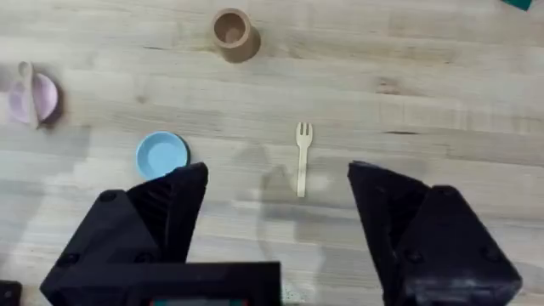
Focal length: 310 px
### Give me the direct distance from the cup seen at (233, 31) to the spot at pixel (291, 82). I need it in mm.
Roughly 115 millimetres in a straight line.

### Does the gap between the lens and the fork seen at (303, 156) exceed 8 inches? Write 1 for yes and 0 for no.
1

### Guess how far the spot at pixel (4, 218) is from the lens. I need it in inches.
The spot at pixel (4, 218) sits about 18.9 inches away.

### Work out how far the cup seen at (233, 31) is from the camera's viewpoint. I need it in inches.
Looks like 18.4 inches.

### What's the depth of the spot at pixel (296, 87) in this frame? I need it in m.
0.482 metres, roughly.

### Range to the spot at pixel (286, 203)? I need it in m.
The spot at pixel (286, 203) sits about 0.468 metres away.

